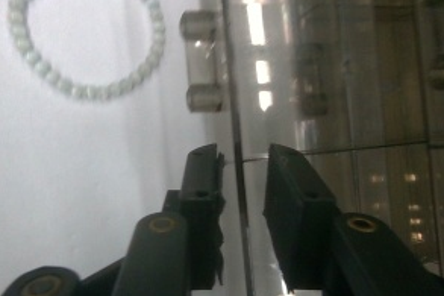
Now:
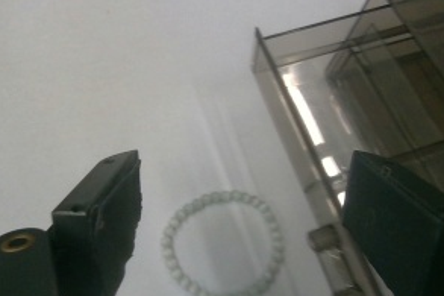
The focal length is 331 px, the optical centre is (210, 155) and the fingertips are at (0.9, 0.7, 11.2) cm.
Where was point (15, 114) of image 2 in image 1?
out of view
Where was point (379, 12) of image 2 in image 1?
out of view
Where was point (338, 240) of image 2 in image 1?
[214, 31]
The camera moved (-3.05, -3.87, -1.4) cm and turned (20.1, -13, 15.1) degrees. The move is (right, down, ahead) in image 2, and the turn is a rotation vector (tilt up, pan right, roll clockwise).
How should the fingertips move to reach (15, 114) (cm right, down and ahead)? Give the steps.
Same point in image 1: out of view, so can't triangulate
Depth by eye ≈ 21.0 cm
Right of the camera = (x − centre x) × depth ÷ focal length = (15 − 210) × 21.0 ÷ 331 = -12.4 cm
Down from the camera = (y − centre y) × depth ÷ focal length = (114 − 155) × 21.0 ÷ 331 = -2.6 cm
Offset = (right, down, depth) − fingertips = (-12.4, -2.6, 21.0) − (0.9, 0.7, 11.2) = (-13.3, -3.3, 9.8) cm
Between the fingers? no
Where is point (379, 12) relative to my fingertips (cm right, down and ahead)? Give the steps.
Same point in image 1: out of view, so can't triangulate
Depth by eye ≈ 16.7 cm
Right of the camera = (x − centre x) × depth ÷ focal length = (379 − 210) × 16.7 ÷ 331 = 8.5 cm
Down from the camera = (y − centre y) × depth ÷ focal length = (12 − 155) × 16.7 ÷ 331 = -7.2 cm
Offset = (right, down, depth) − fingertips = (8.5, -7.2, 16.7) − (0.9, 0.7, 11.2) = (7.6, -7.9, 5.5) cm
Between the fingers? no
